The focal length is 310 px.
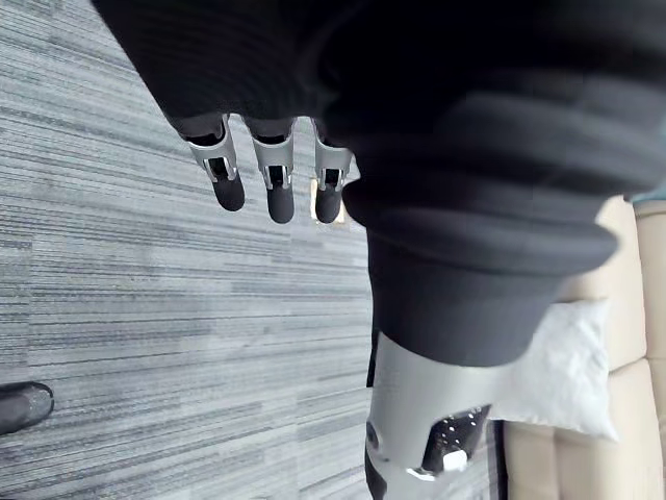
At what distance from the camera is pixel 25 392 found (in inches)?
16.94

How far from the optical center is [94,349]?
50.1 centimetres

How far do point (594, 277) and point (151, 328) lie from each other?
4.071 ft

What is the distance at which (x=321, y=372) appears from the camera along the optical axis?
29.92 inches

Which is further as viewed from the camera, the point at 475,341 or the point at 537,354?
the point at 537,354

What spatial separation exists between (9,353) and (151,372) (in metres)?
0.187

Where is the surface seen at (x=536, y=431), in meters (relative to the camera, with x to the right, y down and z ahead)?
(0.694, 0.613, 1.122)

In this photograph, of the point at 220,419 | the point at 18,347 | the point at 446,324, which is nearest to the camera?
the point at 446,324

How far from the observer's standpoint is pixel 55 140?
49.2cm

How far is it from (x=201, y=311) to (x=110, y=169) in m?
0.288

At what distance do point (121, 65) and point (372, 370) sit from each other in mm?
702

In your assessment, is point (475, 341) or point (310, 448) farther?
point (310, 448)

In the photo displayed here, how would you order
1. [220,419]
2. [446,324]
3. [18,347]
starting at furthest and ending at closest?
[220,419] → [18,347] → [446,324]

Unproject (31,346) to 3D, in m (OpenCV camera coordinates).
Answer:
(-0.454, 0.127, 0.458)

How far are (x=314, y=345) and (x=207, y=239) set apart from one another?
345 millimetres

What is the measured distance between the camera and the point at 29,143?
18.63 inches

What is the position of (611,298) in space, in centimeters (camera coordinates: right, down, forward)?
(88.4, 12.7, 103.1)

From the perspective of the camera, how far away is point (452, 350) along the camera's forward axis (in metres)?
0.063

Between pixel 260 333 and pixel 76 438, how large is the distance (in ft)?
1.062

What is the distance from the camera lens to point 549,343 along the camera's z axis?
0.968 meters

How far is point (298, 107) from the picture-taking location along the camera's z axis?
77 mm

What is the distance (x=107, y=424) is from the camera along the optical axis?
0.506 m
